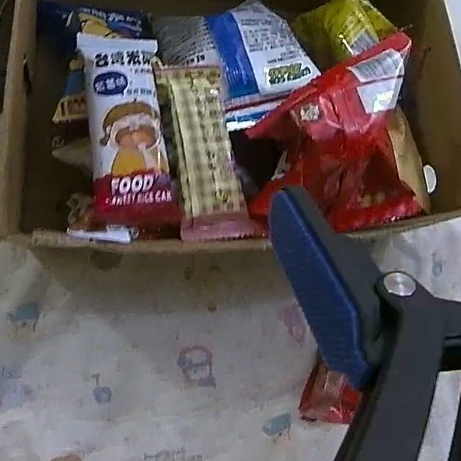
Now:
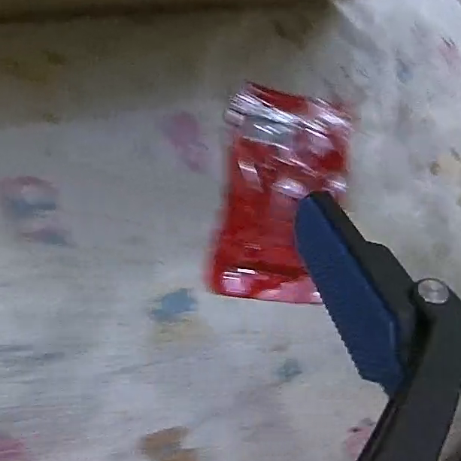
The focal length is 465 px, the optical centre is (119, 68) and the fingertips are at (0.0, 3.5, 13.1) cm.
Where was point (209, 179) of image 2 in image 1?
[307, 347]
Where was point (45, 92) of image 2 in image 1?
[207, 290]
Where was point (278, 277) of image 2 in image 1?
[344, 408]
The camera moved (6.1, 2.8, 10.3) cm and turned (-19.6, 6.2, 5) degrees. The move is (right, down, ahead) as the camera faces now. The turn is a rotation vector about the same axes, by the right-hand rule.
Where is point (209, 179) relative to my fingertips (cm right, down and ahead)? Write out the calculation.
In image 1: (307, 347)
Lens distortion: too large to triangulate
Estimated depth: about 18.8 cm
Right of the camera: about 3.8 cm
Down from the camera: about 4.7 cm
Offset = (right, down, depth) - fingertips = (3.8, 4.7, 18.8) - (0.0, 3.5, 13.1) = (3.8, 1.2, 5.7) cm
Between the fingers? no
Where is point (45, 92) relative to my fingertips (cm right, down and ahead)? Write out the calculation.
In image 1: (207, 290)
Lens distortion: too large to triangulate
Estimated depth: about 18.6 cm
Right of the camera = (x - centre x) * depth / focal length = (45 - 119) * 18.6 / 465 = -3.0 cm
Down from the camera = (y - centre y) * depth / focal length = (92 - 68) * 18.6 / 465 = 1.0 cm
Offset = (right, down, depth) - fingertips = (-3.0, 1.0, 18.6) - (0.0, 3.5, 13.1) = (-3.0, -2.5, 5.5) cm
Between the fingers? no
